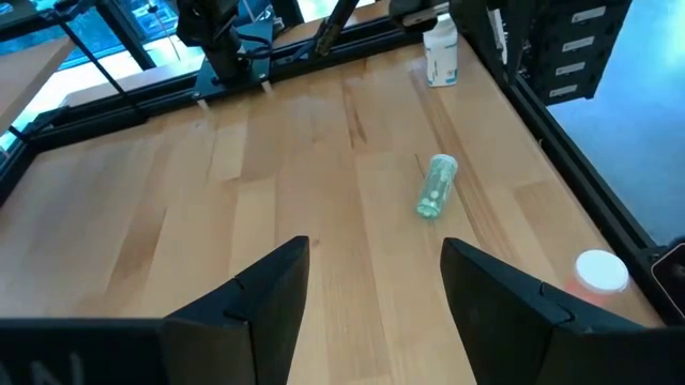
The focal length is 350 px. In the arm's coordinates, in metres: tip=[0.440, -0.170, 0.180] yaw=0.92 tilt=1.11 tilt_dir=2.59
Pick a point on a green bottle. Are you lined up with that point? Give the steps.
Green bottle: at (436, 184)
Where the gripper would land, going straight down: below the picture
Gap right in the picture ≈ 0.045 m
Gap up in the picture ≈ 0.169 m
Picture right, in the arm's axes = (cos(yaw), sin(yaw)) = (cos(0.92), sin(0.92)) = (0.606, 0.796)
Picture up, in the arm's axes = (-sin(yaw), cos(yaw)) = (-0.796, 0.606)
Move = gap right × picture right + gap up × picture up = 0.045 × (0.606, 0.796) + 0.169 × (-0.796, 0.606) = (-0.107, 0.138) m
Target = tip + move = (0.440, -0.170) + (-0.107, 0.138) = (0.333, -0.032) m
Distance to move = √((-0.107)² + 0.138²) = 0.175 m
Lined up (within 0.02 m)? 0.175 ≥ 0.02, so no
